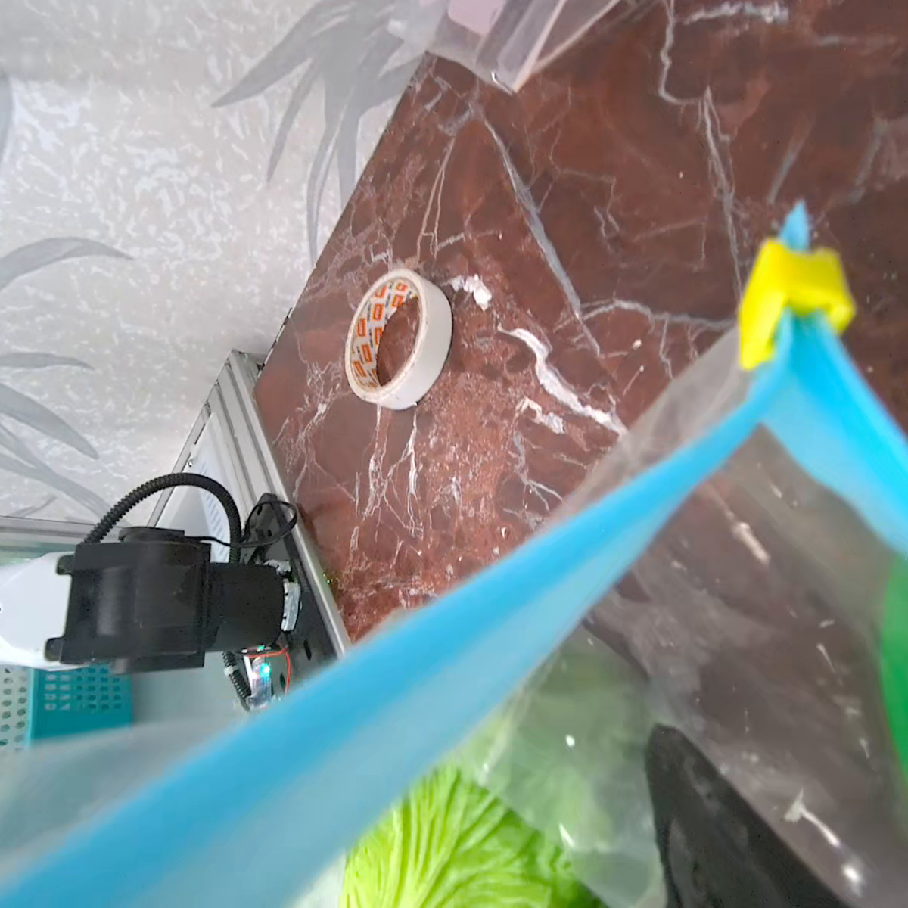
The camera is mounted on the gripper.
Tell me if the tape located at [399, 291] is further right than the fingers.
no
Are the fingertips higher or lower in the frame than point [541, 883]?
higher
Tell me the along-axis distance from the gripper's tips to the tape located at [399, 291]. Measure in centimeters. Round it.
34 centimeters
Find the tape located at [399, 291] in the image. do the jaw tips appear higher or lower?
lower
